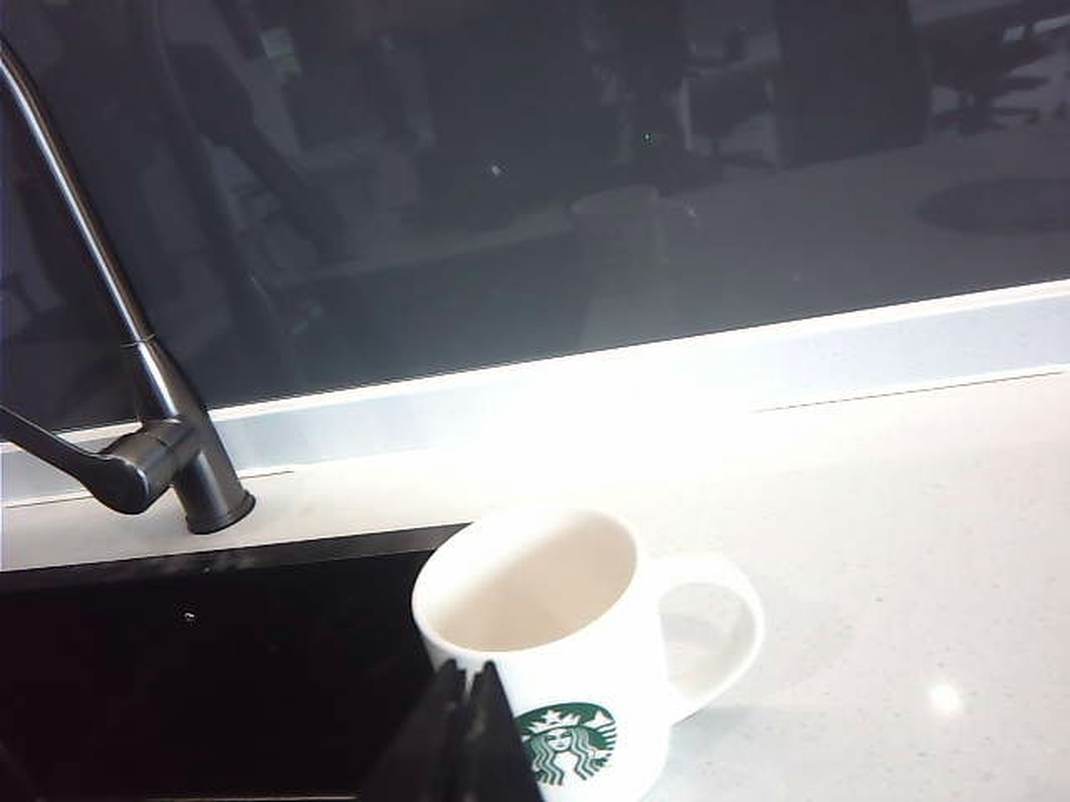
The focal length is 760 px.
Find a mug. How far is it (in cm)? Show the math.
Location: (547, 593)
Edge pixels: (500, 512), (675, 723)
Apparent size = √((675 − 500)² + (723 − 512)²) = 274 px
Actual size ≈ 10.5 cm
Depth = focal length × actual size / apparent size = 760 × 10.5 / 274 = 29.1 cm
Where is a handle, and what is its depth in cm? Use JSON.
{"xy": [708, 680], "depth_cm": 30.1}
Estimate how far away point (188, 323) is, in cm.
56.8
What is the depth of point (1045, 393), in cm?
46.2
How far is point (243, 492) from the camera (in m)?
0.55
